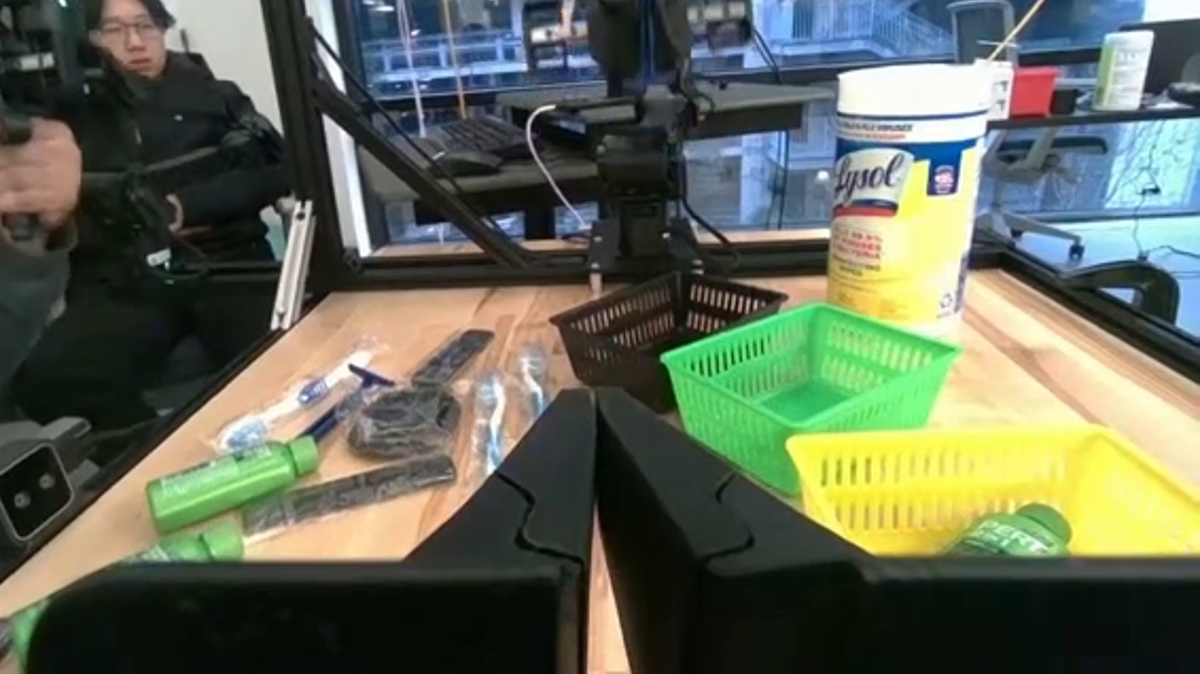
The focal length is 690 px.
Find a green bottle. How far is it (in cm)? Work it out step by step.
Position in the image: (1027, 535)
Endpoints: (967, 530), (1071, 530)
Size in the image = 1071 - 967 = 104 px
Physical size ≈ 4.8 cm
Distance = focal length × physical size / size in the image = 690 × 4.8 / 104 = 31.8 cm
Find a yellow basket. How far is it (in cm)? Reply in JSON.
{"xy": [900, 486], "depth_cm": 34.2}
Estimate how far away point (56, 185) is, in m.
0.526
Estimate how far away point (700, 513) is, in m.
0.065
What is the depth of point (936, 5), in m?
3.212
